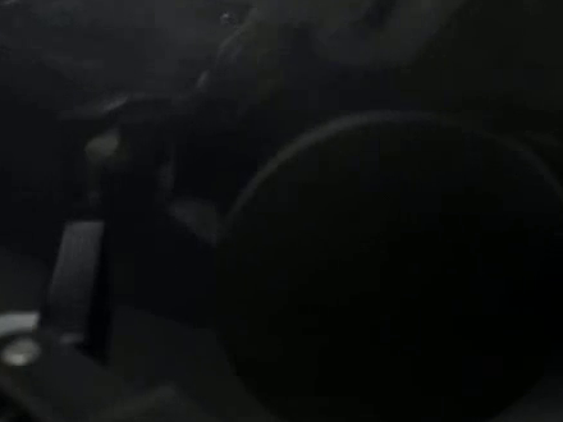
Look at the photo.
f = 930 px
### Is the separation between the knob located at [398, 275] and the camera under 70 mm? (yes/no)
no

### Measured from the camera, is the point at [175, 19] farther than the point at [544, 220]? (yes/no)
yes

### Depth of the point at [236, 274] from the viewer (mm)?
149 mm

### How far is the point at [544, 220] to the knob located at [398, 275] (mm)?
24 mm

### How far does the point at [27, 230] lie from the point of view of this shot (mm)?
247 mm

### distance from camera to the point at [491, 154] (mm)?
149 mm

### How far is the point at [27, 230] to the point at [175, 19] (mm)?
69 mm

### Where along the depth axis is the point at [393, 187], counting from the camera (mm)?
148 mm

